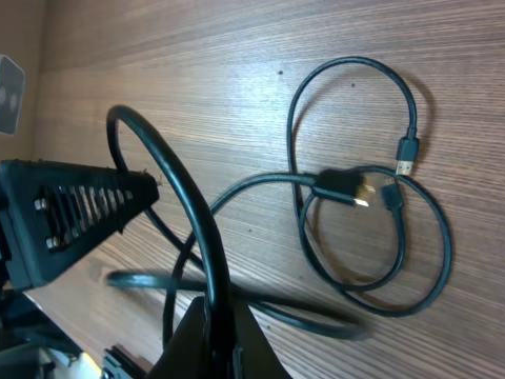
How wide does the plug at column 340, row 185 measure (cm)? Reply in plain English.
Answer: The physical width of the plug at column 340, row 185 comes out to 3.1 centimetres.
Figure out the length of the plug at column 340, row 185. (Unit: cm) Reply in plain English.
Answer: The true length of the plug at column 340, row 185, not its pixel size, is 5.3 centimetres.
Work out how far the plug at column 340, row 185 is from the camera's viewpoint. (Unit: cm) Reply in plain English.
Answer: From the look of it, the plug at column 340, row 185 is 32.2 centimetres from the camera.
